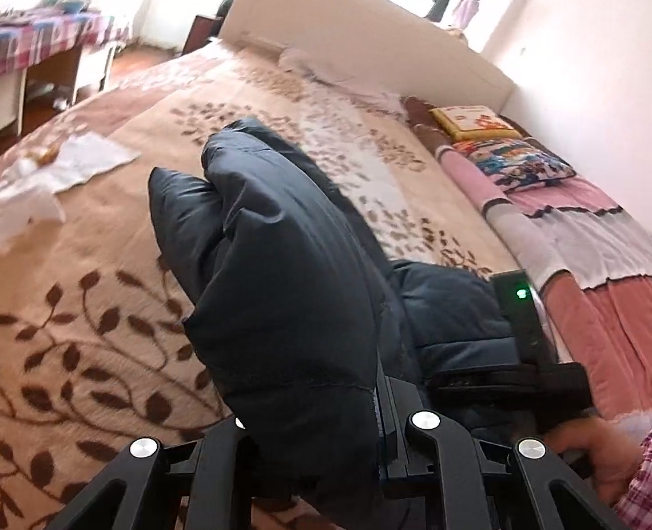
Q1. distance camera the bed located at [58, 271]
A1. 24.7 cm

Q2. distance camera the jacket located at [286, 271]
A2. 8.4 cm

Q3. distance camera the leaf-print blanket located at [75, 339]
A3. 21.1 cm

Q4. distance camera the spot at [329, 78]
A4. 148.6 cm

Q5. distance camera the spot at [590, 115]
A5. 120.0 cm

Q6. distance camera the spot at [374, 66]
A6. 170.9 cm

